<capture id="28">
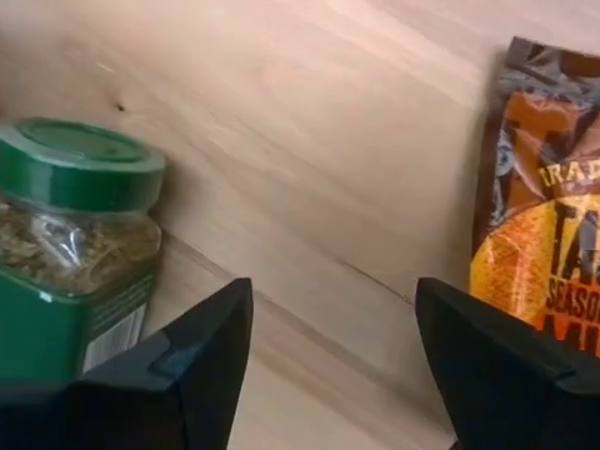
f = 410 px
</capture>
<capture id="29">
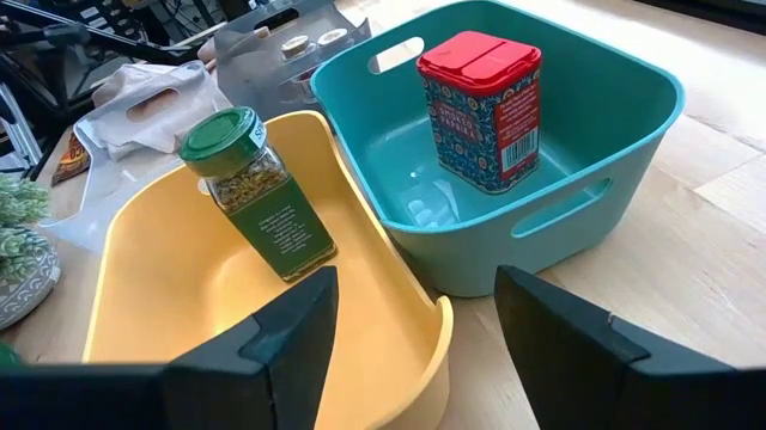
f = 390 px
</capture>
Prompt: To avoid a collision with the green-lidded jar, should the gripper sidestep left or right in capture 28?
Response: Right.

